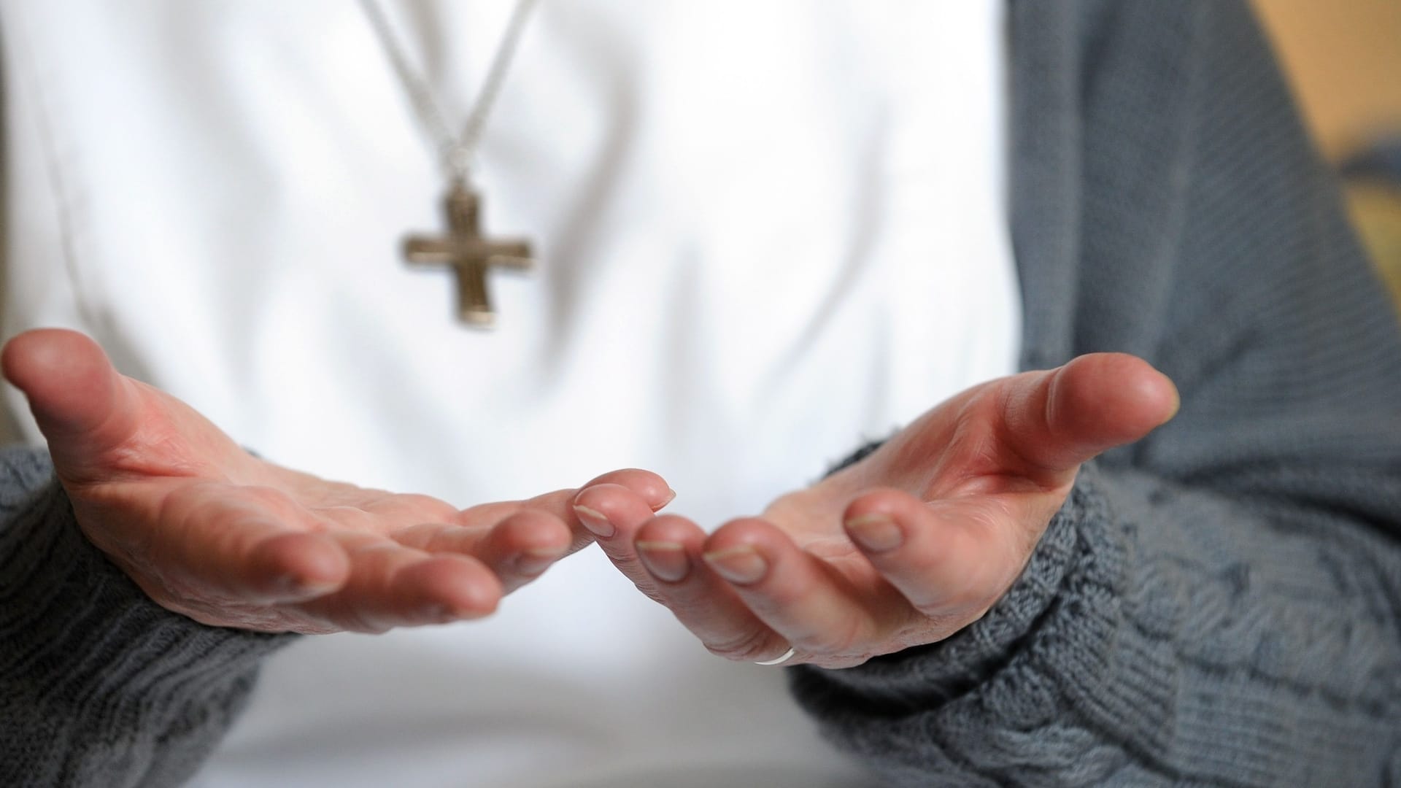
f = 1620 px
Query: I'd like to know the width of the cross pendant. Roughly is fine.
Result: Approx. 4 centimetres
